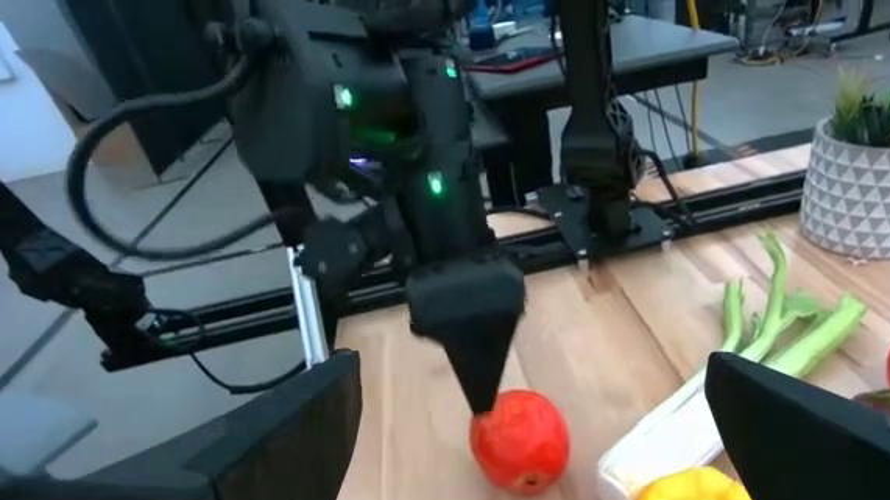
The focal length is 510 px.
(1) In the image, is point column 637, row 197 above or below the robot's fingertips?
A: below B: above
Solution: B
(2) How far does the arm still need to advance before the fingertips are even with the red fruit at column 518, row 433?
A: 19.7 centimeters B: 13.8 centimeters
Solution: A
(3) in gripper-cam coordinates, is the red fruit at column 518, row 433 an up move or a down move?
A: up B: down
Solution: B
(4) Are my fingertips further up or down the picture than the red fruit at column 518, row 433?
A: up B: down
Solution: A
